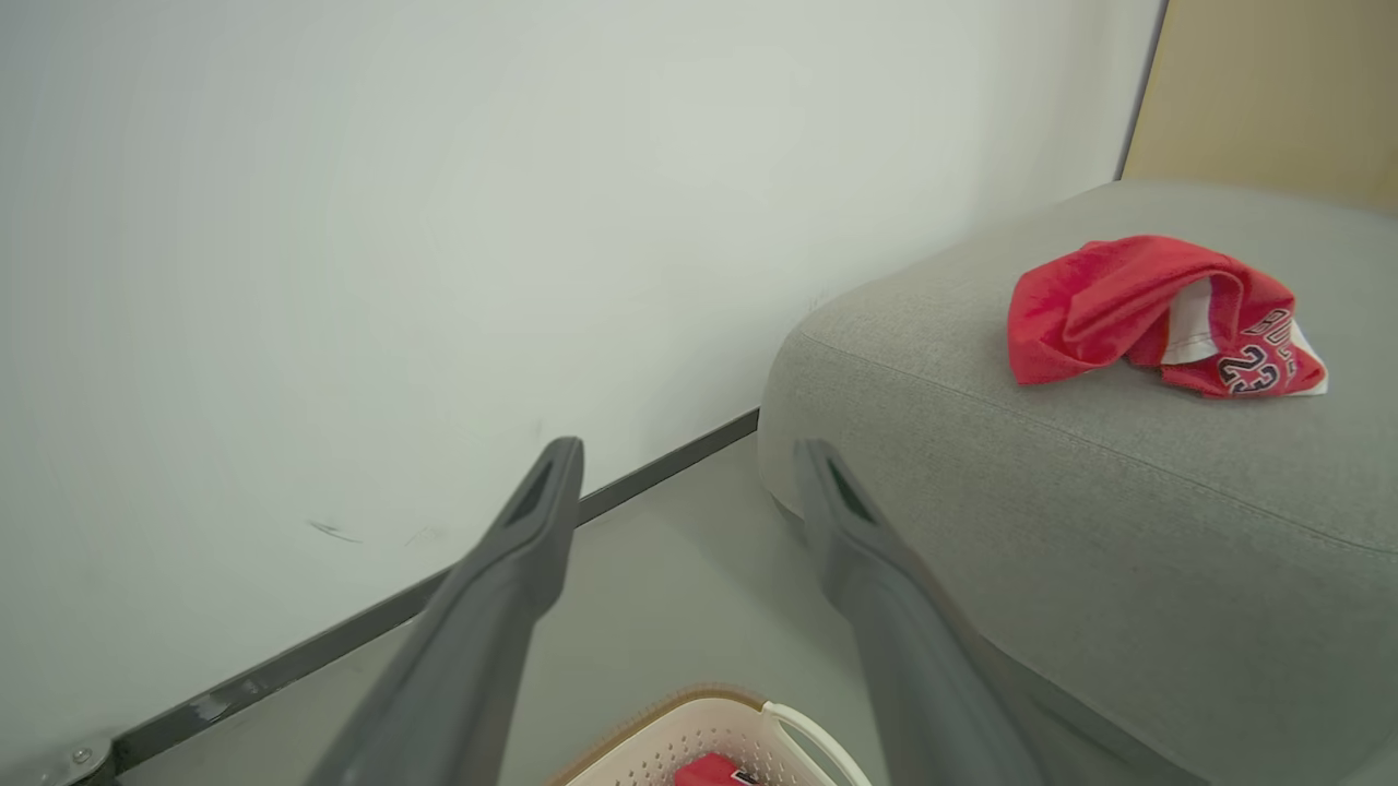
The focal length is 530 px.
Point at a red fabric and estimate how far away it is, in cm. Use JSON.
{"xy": [1089, 304], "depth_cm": 38.1}
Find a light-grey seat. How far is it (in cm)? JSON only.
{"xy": [1152, 525], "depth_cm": 36.3}
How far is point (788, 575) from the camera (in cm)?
75.0
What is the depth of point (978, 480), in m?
0.454
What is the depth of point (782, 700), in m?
0.602
